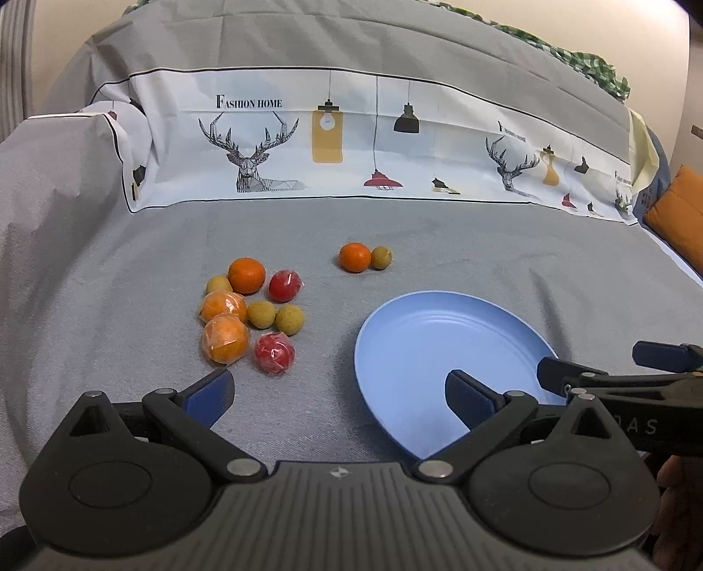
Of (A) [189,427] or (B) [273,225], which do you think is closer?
(A) [189,427]

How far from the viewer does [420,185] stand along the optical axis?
0.64 meters

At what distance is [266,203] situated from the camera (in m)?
0.49

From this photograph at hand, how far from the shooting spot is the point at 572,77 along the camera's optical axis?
635mm

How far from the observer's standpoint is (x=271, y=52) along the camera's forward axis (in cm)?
49.0

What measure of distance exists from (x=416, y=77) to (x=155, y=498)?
0.74 metres

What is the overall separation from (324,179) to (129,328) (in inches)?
17.68

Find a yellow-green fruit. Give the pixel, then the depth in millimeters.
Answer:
(381, 257), 386 millimeters

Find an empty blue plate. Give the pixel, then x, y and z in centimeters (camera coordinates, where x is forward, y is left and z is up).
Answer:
(431,342), at (29.4, -8.2, -4.6)

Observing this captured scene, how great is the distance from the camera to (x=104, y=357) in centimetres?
22.5

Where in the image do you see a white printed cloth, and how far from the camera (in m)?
(352, 145), 0.614 m

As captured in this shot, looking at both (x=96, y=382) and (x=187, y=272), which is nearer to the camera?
(x=96, y=382)

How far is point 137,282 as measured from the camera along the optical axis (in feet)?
1.01

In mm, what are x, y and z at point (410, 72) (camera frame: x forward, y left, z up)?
(558, -141, 461)

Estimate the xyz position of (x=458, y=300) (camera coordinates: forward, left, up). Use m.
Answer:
(0.321, -0.118, -0.007)

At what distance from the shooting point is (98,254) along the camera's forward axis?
0.32m

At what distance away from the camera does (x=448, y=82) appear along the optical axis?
1.907ft

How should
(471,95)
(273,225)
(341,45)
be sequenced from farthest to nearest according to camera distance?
(471,95), (341,45), (273,225)

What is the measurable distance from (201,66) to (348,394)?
609 millimetres

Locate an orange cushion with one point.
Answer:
(679, 211)
